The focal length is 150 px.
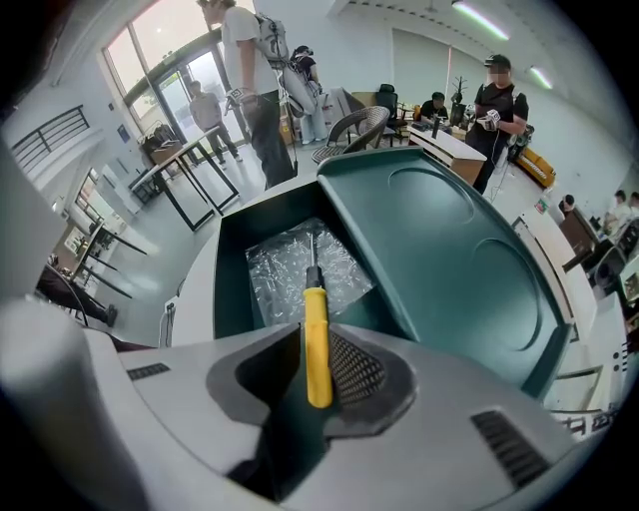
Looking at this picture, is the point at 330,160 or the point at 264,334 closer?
the point at 264,334

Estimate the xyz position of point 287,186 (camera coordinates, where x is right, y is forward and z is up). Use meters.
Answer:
(-0.055, 0.264, 0.121)

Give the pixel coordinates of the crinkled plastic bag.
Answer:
(284, 271)

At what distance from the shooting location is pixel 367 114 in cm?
84.5

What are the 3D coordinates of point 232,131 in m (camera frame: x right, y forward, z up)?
(-1.975, 2.690, 2.800)

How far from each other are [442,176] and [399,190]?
0.217ft

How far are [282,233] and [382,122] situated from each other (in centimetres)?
90.4

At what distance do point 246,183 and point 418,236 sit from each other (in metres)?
2.209

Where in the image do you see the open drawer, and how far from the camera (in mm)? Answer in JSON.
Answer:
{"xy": [231, 275], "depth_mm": 136}

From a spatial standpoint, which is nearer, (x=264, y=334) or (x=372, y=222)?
(x=264, y=334)

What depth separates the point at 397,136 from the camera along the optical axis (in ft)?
9.233

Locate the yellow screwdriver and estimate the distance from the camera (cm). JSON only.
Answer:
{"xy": [316, 328], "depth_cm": 9.2}

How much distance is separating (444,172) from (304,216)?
0.169 metres

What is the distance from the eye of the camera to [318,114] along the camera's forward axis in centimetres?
203.7

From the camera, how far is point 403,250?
0.089 metres

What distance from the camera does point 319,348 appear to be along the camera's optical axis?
8.7 cm

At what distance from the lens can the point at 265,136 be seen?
90.5 centimetres

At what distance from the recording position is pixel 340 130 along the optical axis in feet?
3.357

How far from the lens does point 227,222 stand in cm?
15.3

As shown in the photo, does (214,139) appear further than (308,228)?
Yes
